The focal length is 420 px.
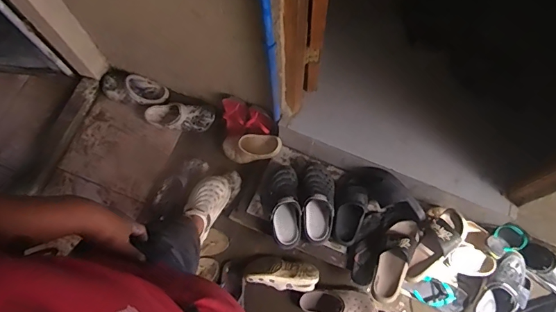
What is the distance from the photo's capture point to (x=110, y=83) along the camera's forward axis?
167.9cm

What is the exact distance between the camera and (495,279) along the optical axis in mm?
1361

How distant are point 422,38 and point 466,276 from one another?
0.905 metres

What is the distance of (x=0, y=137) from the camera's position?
1.660 meters

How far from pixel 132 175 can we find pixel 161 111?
277 mm

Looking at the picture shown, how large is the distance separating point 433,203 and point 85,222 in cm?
116.7

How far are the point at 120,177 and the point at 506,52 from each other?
1.522 metres

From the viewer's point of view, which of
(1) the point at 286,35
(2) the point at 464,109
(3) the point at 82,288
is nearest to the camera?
(3) the point at 82,288

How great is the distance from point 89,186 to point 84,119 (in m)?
0.270

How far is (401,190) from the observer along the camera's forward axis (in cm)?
140.6

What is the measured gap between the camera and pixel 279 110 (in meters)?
1.435

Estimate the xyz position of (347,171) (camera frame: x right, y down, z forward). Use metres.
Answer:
(0.255, 0.057, 1.511)

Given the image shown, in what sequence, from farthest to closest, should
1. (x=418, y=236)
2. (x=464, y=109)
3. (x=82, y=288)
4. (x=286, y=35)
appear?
(x=464, y=109)
(x=418, y=236)
(x=286, y=35)
(x=82, y=288)

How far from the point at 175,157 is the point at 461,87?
114.9 cm

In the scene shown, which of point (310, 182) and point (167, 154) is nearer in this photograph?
point (310, 182)

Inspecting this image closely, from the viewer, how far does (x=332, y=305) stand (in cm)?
144.8

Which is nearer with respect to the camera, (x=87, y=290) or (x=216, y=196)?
(x=87, y=290)

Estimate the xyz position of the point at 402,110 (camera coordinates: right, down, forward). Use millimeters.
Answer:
(506, -184, 1666)

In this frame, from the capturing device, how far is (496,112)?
1477mm

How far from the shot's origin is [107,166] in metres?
1.666

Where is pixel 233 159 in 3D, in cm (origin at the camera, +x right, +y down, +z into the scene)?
(-17.0, 1.5, 160.6)

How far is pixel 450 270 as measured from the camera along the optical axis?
4.754ft
